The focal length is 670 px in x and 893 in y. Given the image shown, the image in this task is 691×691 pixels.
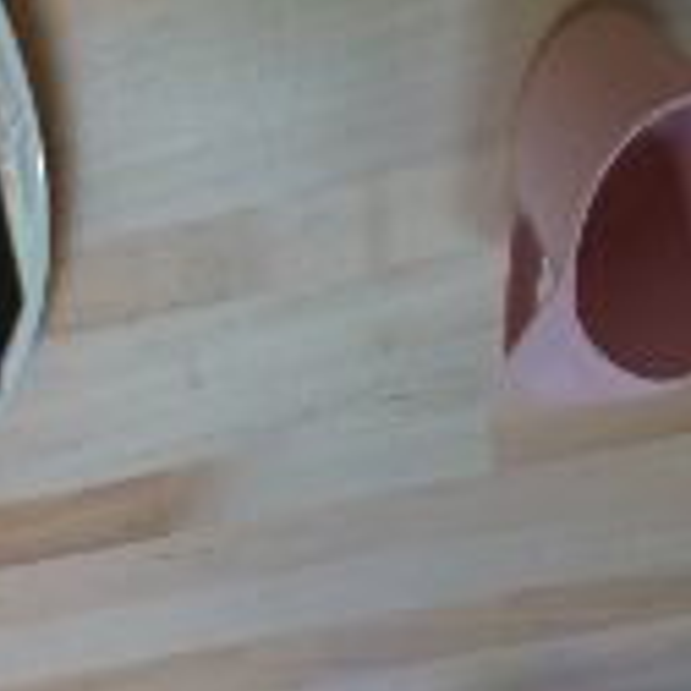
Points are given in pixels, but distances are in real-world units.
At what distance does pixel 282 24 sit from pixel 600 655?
348 mm

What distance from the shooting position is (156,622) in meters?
0.418

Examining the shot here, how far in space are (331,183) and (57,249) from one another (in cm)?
13.5

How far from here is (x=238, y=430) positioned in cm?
37.1

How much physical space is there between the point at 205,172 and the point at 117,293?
0.067 metres

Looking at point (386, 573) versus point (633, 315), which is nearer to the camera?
point (633, 315)

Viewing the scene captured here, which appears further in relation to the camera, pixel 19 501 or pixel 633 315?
pixel 19 501

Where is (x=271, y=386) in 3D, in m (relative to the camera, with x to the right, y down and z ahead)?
(-0.040, 0.016, 0.361)

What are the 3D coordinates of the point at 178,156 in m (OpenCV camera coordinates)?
(-0.078, -0.066, 0.316)

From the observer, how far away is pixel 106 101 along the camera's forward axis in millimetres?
307

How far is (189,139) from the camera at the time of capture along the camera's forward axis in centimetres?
31.4

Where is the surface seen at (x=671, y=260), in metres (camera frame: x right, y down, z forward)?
(0.133, -0.026, 0.279)

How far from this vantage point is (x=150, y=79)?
11.95 inches

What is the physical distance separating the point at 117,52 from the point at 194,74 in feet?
0.109

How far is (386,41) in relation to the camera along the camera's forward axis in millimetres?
301

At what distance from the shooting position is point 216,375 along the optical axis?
35.8 cm

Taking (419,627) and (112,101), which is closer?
(112,101)

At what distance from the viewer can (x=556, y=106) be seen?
27.2 cm

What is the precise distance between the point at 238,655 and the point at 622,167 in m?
0.308

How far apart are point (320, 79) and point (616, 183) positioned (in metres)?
0.138

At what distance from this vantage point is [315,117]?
1.022 ft
